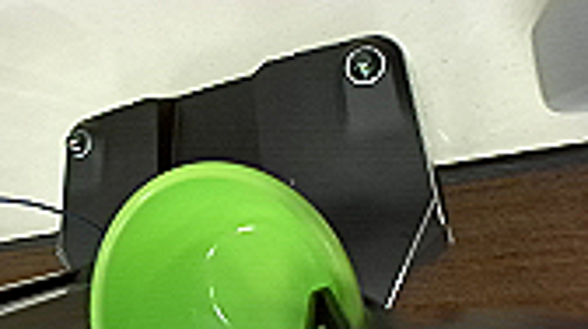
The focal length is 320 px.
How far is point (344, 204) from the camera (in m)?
0.421
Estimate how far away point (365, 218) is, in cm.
40.7
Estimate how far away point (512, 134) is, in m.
0.589
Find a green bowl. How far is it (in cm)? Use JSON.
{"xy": [222, 257], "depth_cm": 16.6}
